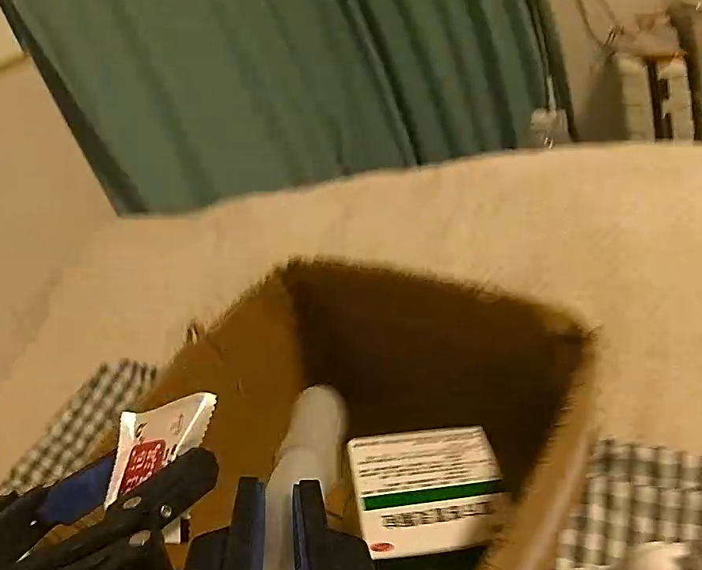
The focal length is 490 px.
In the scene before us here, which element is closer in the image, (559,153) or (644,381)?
(644,381)

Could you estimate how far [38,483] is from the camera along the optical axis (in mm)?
371

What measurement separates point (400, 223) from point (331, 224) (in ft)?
0.304

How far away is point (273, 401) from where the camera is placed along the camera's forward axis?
34.8cm

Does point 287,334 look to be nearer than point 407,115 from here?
Yes

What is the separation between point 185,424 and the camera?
0.198m

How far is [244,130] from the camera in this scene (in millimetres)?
1399

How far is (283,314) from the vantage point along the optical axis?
34.4 cm

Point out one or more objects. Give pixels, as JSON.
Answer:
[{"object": "white tube", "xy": [305, 446]}]

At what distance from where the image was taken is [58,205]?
33.32 inches

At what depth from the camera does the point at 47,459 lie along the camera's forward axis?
0.394m

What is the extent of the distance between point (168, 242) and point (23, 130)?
429mm

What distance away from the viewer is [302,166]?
1.650 metres

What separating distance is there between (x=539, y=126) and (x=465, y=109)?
2.095 ft

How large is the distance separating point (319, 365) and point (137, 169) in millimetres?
880

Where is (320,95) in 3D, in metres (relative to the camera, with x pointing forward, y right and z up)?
(1.801, -0.098, 0.745)

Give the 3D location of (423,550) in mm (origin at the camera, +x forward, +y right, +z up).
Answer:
(181, 34, -109)

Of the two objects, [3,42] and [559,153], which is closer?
[559,153]
